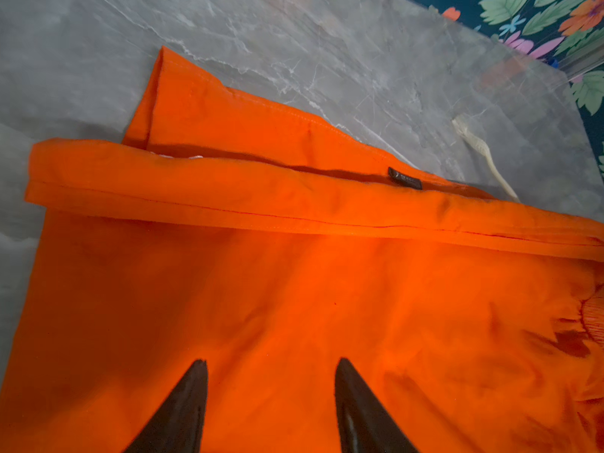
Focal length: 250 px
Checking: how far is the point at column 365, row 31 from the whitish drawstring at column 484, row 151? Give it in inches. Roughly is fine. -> 8 inches.
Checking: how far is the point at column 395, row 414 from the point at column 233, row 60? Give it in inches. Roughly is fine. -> 11 inches.
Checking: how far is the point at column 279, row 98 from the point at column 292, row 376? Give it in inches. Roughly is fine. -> 8 inches.
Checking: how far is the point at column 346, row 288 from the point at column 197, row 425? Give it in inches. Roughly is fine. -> 5 inches.
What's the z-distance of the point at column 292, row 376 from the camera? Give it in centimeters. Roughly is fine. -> 16 centimeters.
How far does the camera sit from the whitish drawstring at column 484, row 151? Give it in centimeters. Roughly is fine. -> 34 centimeters.
